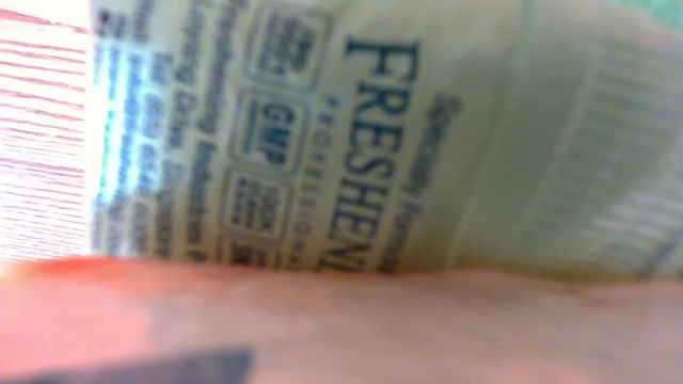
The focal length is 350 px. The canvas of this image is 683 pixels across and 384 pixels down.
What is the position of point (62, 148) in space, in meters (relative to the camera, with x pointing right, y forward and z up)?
(-0.120, 0.148, 0.019)

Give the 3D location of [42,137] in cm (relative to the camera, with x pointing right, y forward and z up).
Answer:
(-12.8, 14.6, 2.4)

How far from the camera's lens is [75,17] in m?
0.125

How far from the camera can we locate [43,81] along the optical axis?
0.136 m

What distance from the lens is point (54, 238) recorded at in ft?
0.554

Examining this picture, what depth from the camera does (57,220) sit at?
0.164m

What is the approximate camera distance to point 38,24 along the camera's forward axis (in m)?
0.126

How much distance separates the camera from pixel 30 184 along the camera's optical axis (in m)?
0.156

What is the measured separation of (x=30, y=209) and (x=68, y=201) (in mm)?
22

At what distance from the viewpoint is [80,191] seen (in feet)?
0.512

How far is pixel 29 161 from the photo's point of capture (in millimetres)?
152

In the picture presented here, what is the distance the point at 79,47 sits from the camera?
129mm

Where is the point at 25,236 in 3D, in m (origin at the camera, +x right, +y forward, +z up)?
(-0.157, 0.170, -0.021)
